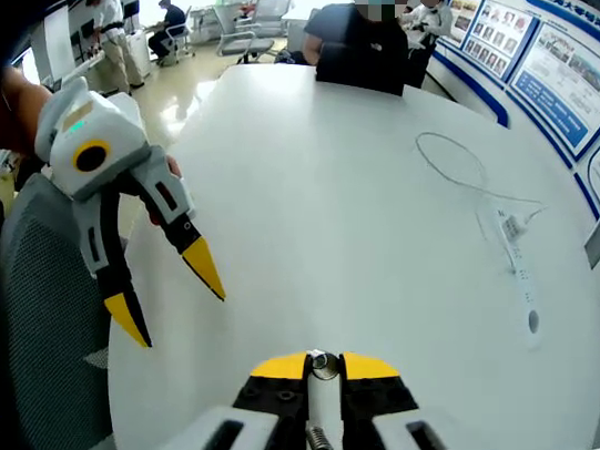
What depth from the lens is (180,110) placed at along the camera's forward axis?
172.1 centimetres

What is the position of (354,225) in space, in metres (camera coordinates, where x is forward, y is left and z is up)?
(0.273, -0.064, 0.000)

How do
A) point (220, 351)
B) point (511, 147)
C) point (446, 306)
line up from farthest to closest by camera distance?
point (511, 147) > point (446, 306) > point (220, 351)

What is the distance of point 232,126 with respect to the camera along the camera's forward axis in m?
0.364

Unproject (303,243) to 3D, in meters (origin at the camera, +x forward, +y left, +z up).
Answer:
(0.256, -0.004, -0.020)

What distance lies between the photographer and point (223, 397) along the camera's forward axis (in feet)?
0.536

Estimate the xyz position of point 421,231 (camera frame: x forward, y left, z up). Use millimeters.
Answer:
(278, -159, -6)

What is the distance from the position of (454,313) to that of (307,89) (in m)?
0.506

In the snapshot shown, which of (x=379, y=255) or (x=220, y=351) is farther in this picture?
(x=379, y=255)

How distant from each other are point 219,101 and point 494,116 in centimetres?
274.2

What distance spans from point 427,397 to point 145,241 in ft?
1.198

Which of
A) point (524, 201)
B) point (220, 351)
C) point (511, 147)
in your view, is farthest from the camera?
point (511, 147)

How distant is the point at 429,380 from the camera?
0.177 m

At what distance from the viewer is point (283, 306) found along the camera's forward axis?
0.217m

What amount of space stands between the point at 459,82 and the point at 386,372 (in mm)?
3519

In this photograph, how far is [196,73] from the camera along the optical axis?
86.54 inches

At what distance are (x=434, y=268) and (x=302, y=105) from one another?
36.8 cm

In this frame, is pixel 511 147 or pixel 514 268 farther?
pixel 511 147

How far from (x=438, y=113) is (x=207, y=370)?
701mm

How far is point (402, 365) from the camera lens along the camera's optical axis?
188 mm

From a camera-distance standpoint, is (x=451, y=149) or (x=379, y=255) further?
(x=451, y=149)

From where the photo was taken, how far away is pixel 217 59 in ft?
8.135

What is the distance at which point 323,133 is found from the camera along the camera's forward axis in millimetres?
368
